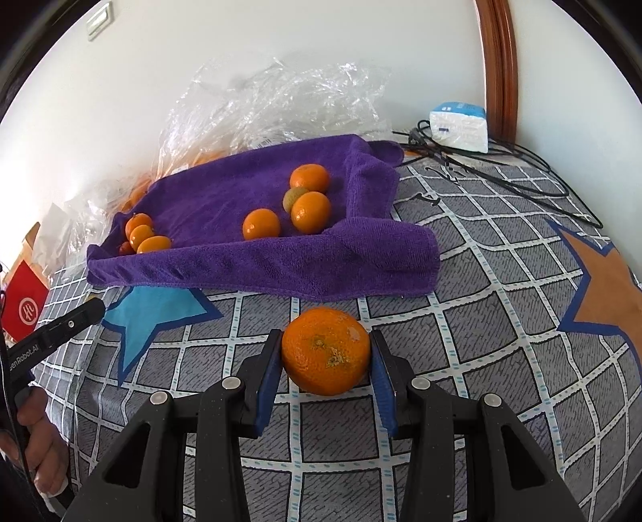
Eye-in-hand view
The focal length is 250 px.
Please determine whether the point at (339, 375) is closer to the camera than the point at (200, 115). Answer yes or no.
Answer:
yes
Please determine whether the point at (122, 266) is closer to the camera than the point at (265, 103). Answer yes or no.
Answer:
yes
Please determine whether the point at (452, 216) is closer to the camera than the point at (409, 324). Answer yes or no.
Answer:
no
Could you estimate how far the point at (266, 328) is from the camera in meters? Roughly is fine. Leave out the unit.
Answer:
0.15
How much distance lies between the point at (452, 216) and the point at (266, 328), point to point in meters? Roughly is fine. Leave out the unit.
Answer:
0.16
